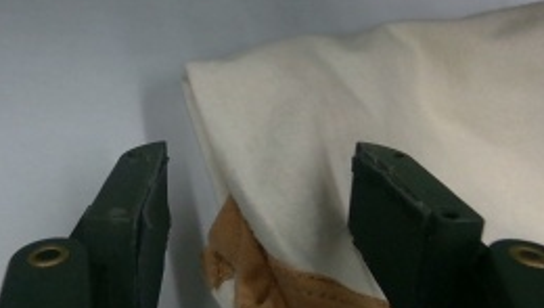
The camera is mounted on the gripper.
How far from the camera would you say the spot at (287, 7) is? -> Approximately 6.4 in.
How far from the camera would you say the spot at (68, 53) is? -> Approximately 5.2 in.
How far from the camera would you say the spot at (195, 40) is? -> Approximately 5.8 in.
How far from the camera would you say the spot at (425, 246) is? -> Approximately 2.9 in.
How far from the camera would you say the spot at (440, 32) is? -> Approximately 7.0 in.
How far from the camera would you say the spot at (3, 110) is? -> Approximately 4.8 in.
